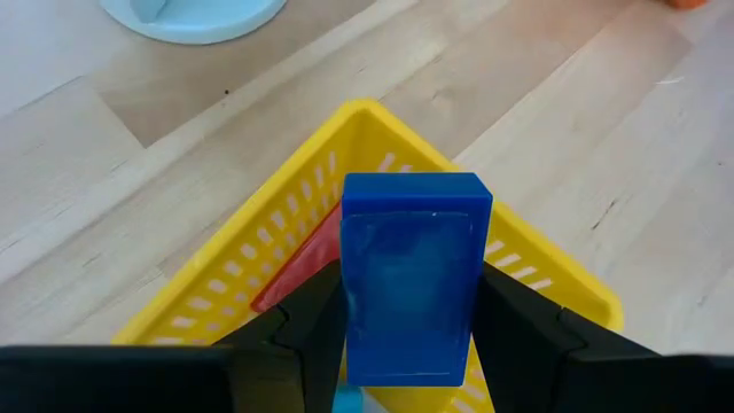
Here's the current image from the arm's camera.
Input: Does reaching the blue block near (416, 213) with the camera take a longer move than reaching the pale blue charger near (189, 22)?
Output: no
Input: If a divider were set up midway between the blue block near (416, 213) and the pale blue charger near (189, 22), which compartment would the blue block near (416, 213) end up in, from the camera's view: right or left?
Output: right
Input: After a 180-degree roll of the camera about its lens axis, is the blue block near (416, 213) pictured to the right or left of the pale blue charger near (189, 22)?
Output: left
